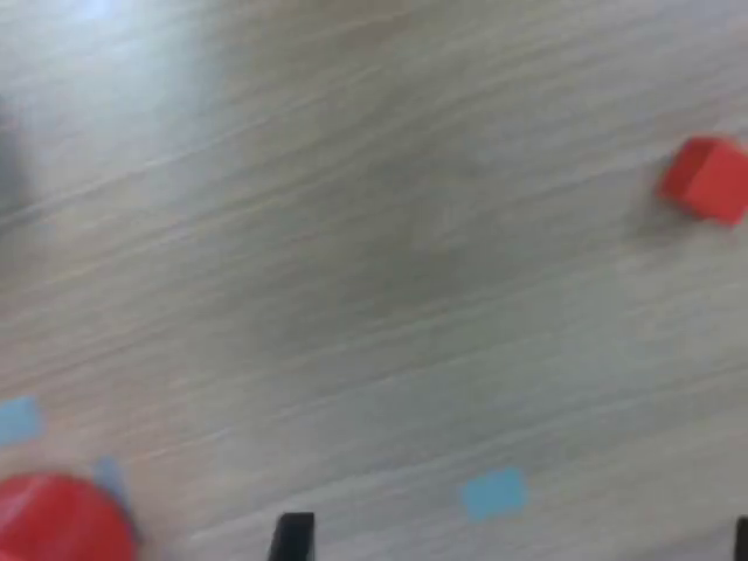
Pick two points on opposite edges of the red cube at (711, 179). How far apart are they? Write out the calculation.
True size ≈ 3.0 cm
Opposite edges: (695, 213), (731, 141)
Apparent size = sqrt((731 - 695)^2 + (213 - 141)^2) = 80 px
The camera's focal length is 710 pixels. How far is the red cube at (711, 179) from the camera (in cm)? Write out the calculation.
Distance = focal length * true size / apparent size = 710 * 3.0 / 80 = 26.6 cm
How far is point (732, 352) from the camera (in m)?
0.312
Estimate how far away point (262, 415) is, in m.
0.311
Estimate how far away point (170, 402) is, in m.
0.308
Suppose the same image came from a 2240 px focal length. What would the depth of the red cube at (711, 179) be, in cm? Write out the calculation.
Distance = focal length * true size / apparent size = 2240 * 3.0 / 80 = 84.0 cm
